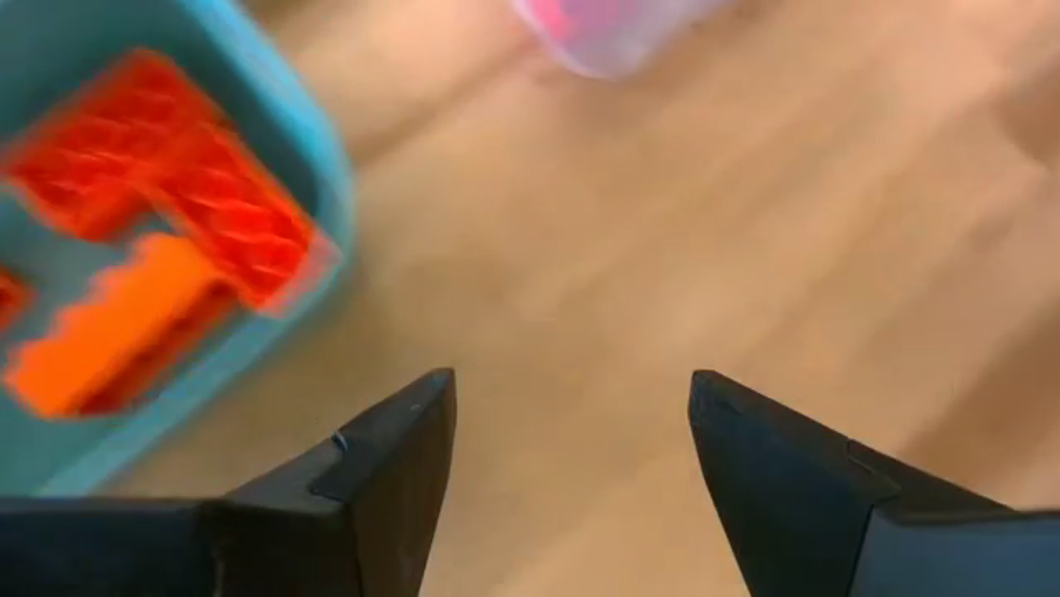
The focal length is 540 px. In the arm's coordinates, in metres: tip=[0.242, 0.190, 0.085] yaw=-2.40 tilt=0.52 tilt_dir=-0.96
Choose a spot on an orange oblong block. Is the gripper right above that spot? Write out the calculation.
Orange oblong block: at (78, 373)
Where the gripper would land: (540, 395)
Error right in the picture ≈ -0.148 m
Error up in the picture ≈ 0.007 m
Picture right, in the arm's axes = (cos(yaw), sin(yaw)) = (cos(-2.40), sin(-2.40)) = (-0.737, -0.675)
Picture up, in the arm's axes = (-sin(yaw), cos(yaw)) = (0.675, -0.737)
Move = error right * picture right + error up * picture up = -0.148 * (-0.737, -0.675) + 0.007 * (0.675, -0.737) = (0.114, 0.095) m
Target = tip + move = (0.242, 0.190) + (0.114, 0.095) = (0.356, 0.285) m
Length of the move = sqrt(0.114^2 + 0.095^2) = 0.148 m
Lined up (within 0.02 m)? 0.148 >= 0.02, so no
